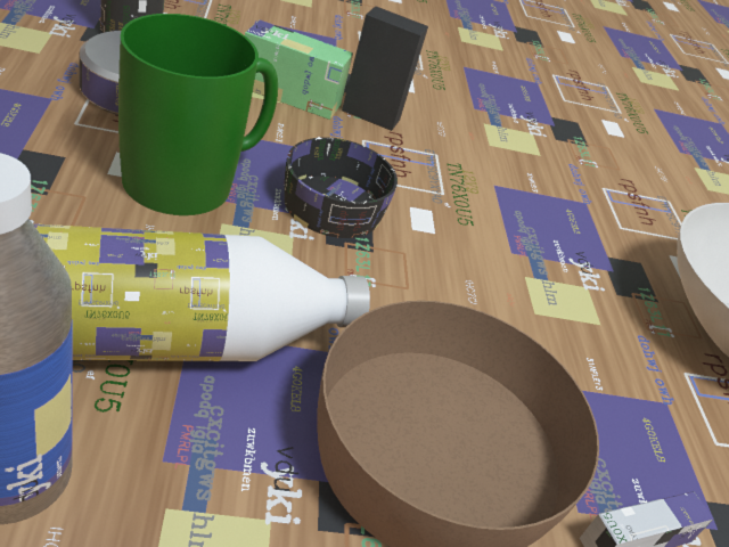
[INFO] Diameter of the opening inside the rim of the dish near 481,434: 14 cm
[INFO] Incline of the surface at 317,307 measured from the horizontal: 62 deg
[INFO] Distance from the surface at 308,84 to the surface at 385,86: 7 cm
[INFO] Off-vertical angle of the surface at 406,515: 4 deg
